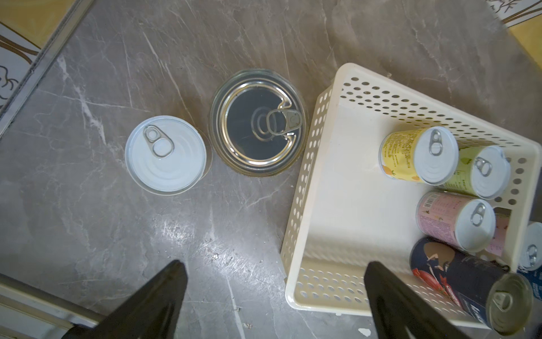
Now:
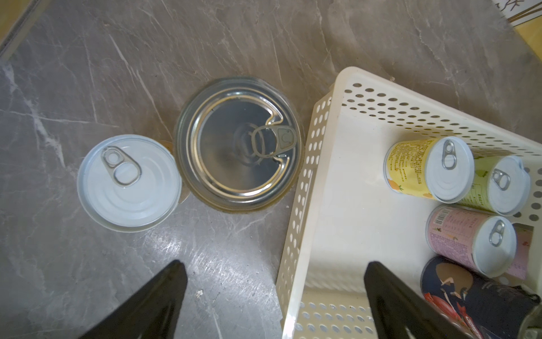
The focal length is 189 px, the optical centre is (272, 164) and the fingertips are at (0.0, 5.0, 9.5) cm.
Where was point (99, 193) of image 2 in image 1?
[141, 163]
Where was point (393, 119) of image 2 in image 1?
[387, 111]
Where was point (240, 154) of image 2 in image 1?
[257, 131]
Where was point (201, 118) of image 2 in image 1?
[228, 101]
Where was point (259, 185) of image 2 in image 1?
[271, 157]
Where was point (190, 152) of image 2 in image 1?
[219, 127]
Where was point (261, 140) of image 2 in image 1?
[274, 120]
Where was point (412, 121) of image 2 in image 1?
[404, 112]
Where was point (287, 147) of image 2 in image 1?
[294, 126]
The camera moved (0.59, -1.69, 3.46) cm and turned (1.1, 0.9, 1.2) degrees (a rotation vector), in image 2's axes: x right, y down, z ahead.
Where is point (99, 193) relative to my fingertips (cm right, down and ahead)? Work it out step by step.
Match in image 1: (141, 163)
Lens distortion: small
Corrected for the turn = (141, 163) rotated by (-1.1, -0.9, -1.2) degrees = (137, 169)
Disparity in x = 137 - 99 = 38 px
Pixels from centre = 137 - 272 = -135 px
Depth = (focal length × move right - pixels from centre × move ahead) / disparity = (189 × 0.59 - (-135) × 3.46) / 38 = (111.51 - (-467.1)) / 38 = 578.61 / 38 = 15.2 cm
Right of the camera = (x - centre x) × depth / focal length = (99 - 272) × 15.2 / 189 = -13.9 cm
Down from the camera = (y - centre y) × depth / focal length = (193 - 164) × 15.2 / 189 = 2.3 cm
From the fingertips = (right, down, depth) - fingertips = (-13.9, 2.3, 15.2) - (0.0, 5.0, 9.5) = (-13.9, -2.7, 5.7) cm
Would the fingertips close on that exact spot? no
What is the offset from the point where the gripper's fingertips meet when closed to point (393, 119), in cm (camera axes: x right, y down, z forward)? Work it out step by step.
Match in image 1: (387, 111)
Lens distortion: small, but non-square pixels can throw off triangulation
Depth ≈ 24.7 cm
Right of the camera ≈ 15.8 cm
Down from the camera ≈ -5.4 cm
From the fingertips = (right, down, depth) - fingertips = (15.8, -5.4, 24.7) - (0.0, 5.0, 9.5) = (15.8, -10.4, 15.2) cm
Would the fingertips close on that exact spot? no
